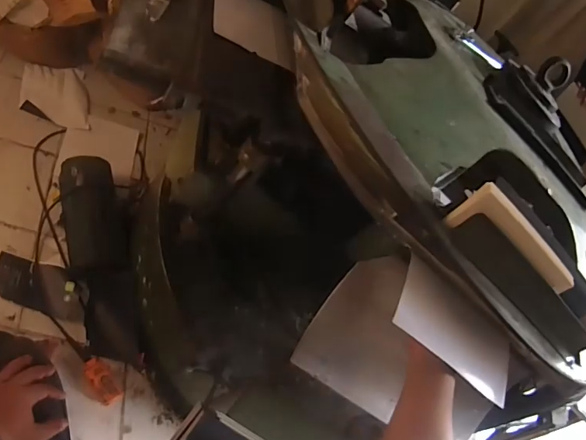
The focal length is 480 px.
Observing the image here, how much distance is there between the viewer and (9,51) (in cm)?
127.9

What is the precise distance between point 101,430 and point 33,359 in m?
0.51

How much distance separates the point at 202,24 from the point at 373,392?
0.68m

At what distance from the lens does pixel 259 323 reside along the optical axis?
44.17 inches

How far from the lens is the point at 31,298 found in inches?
40.60

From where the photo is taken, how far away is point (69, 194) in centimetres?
116.8

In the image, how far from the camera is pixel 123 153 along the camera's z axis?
1.41 m

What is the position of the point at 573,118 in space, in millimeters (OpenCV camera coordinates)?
(849, -276, 1222)

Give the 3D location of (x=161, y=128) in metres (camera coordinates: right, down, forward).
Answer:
(-0.439, -0.310, 1.560)

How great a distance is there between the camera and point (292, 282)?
117.9 cm

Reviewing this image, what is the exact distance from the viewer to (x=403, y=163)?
63.5 cm

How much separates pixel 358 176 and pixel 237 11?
0.46 metres

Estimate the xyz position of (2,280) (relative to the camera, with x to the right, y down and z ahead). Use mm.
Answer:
(-693, 154, 1006)

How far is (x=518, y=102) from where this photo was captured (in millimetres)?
889

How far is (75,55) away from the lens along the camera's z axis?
1421mm
